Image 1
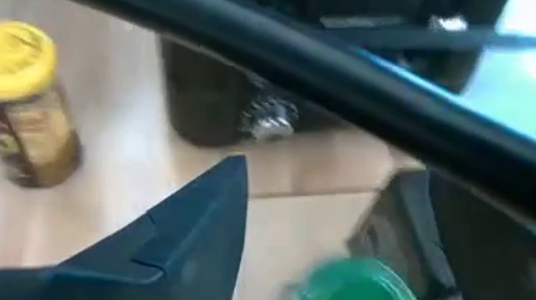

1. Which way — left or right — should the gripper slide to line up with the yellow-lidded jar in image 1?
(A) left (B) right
(A) left
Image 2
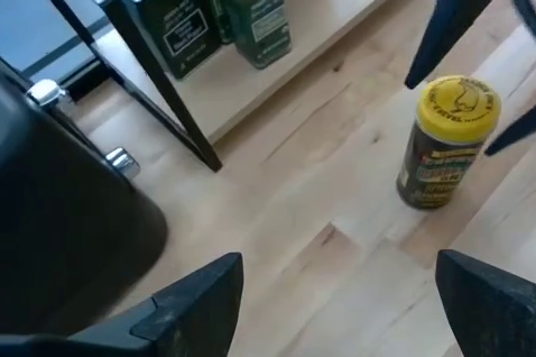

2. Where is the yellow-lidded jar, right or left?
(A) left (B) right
(B) right
